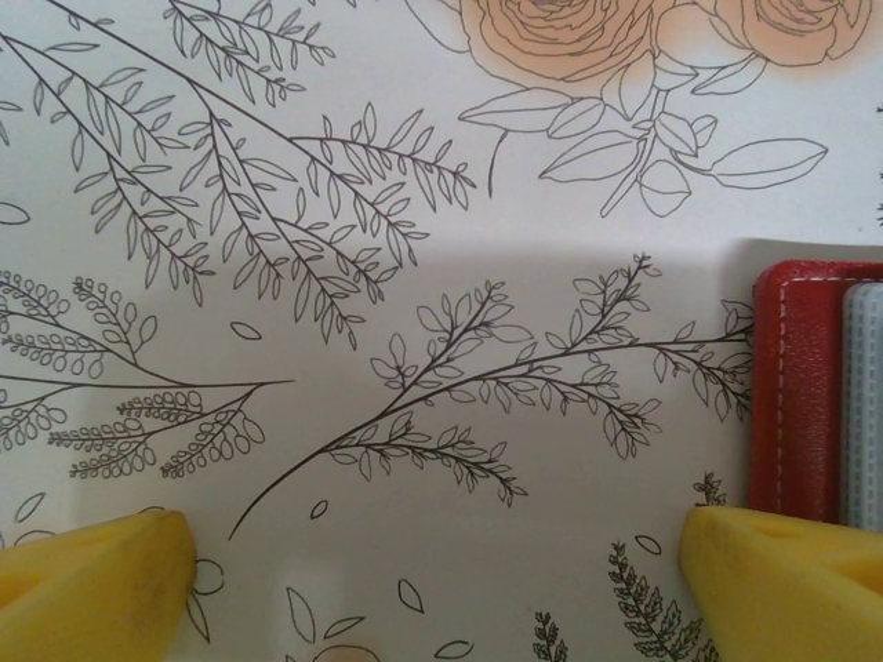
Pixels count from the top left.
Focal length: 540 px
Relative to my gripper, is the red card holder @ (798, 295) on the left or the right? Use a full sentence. To grasp the red card holder, the jaws have to slide right.
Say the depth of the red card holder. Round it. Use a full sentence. The picture puts the red card holder at a depth of 9 centimeters.
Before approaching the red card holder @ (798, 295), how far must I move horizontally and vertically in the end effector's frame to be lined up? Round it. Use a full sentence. Aligning the claw with the red card holder @ (798, 295) in gripper coordinates takes 6 centimeters to the right and 4 centimeters up.
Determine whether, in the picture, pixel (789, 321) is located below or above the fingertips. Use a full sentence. Pixel (789, 321) appears above the fingertips in the picture.
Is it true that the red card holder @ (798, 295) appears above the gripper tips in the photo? Yes.
